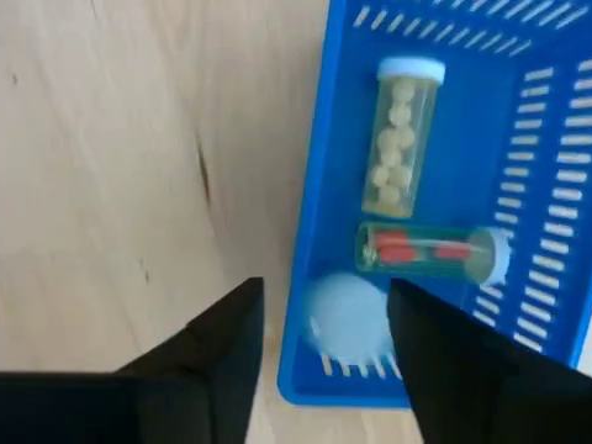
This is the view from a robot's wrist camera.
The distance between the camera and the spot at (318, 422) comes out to 0.242 metres.
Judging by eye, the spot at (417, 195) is 0.230 metres from the camera.
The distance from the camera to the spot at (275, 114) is 0.227 metres.
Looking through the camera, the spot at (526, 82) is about 0.219 metres away.
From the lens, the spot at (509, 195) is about 0.222 metres away.
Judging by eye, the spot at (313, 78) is 0.228 metres from the camera.
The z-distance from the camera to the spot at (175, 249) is 0.218 metres.
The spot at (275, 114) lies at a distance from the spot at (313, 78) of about 0.030 metres.
